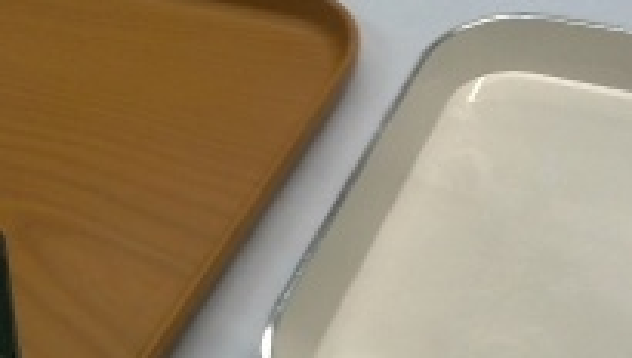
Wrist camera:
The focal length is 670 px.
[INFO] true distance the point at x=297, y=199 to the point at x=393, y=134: 3.4 centimetres.
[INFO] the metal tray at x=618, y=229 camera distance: 18.1 centimetres.
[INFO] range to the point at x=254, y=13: 25.8 centimetres.
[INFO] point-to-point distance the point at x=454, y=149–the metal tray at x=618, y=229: 5.1 centimetres.
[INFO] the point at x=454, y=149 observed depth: 20.6 centimetres.
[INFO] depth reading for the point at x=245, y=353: 17.1 centimetres.
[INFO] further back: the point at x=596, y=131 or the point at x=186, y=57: The point at x=186, y=57.
